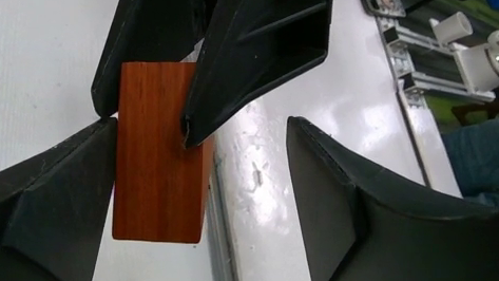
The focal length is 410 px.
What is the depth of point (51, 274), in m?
0.091
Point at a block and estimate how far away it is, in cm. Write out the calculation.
Location: (158, 152)
Edge pixels: (161, 241), (167, 63)
Size in pixels = √((167 − 161)² + (241 − 63)²) = 178 px
Physical size ≈ 5.8 cm
Distance = focal length × physical size / size in pixels = 410 × 5.8 / 178 = 13.4 cm
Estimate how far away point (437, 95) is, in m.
0.946
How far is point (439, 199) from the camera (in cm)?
7.5
